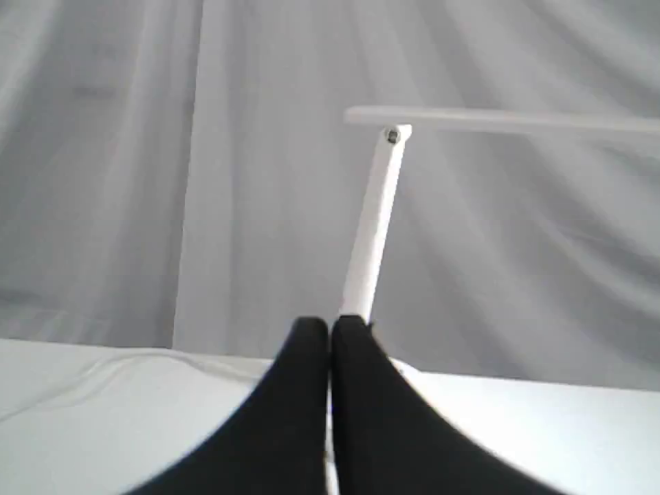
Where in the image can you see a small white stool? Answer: Small white stool not visible.
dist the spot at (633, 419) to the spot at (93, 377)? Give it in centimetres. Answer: 59
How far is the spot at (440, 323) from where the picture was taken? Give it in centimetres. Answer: 162
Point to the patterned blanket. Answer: Patterned blanket not visible.
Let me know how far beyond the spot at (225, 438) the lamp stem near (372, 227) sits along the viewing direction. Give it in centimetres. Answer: 49
